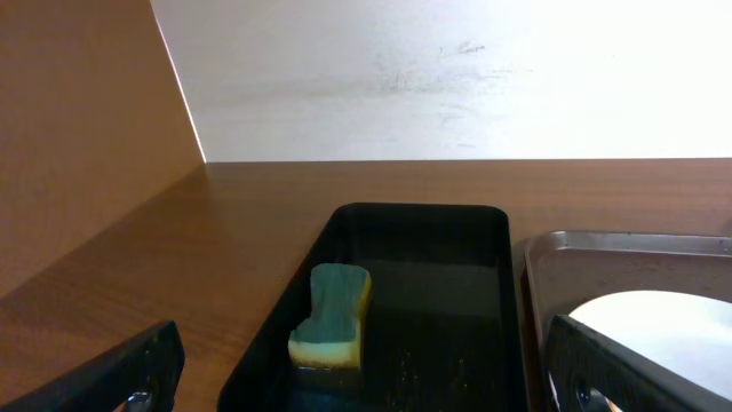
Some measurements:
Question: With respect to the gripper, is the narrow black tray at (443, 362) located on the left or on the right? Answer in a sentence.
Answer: To center on the narrow black tray at (443, 362), the arm must translate right.

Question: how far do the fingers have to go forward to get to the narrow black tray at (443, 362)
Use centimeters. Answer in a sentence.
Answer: The along-axis distance from the fingertips to the narrow black tray at (443, 362) works out to 13.2 cm.

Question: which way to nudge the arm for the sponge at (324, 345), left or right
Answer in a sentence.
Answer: For alignment with the sponge at (324, 345), the direction of travel is left.

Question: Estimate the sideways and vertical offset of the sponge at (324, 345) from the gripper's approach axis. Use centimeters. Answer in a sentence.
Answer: Aligning the claw with the sponge at (324, 345) in the gripper's frame takes 3.1 cm to the left and 14.1 cm down.

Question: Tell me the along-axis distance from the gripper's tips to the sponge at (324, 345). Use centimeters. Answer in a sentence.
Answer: For the fingertips to be even with the sponge at (324, 345), the arm must advance 13.1 cm.

